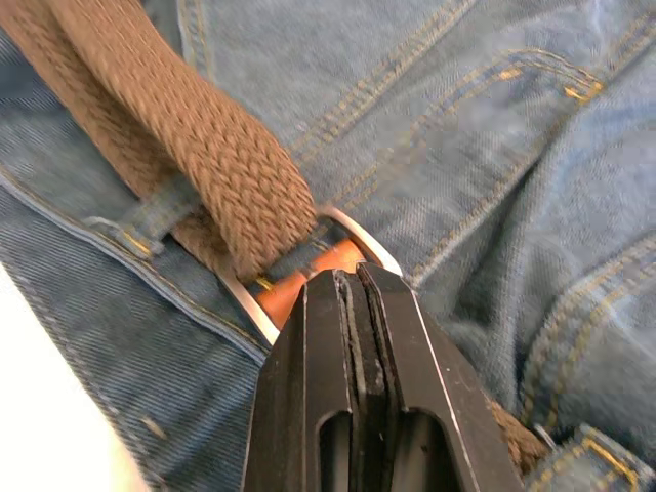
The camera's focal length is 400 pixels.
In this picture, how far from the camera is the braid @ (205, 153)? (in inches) 4.2 in.
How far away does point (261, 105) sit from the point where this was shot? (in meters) 0.168 m.
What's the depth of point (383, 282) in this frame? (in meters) 0.077 m.
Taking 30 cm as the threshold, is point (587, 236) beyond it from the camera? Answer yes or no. No.
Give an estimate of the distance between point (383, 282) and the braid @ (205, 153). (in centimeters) 6.1 cm.
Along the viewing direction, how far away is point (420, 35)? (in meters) 0.185 m.
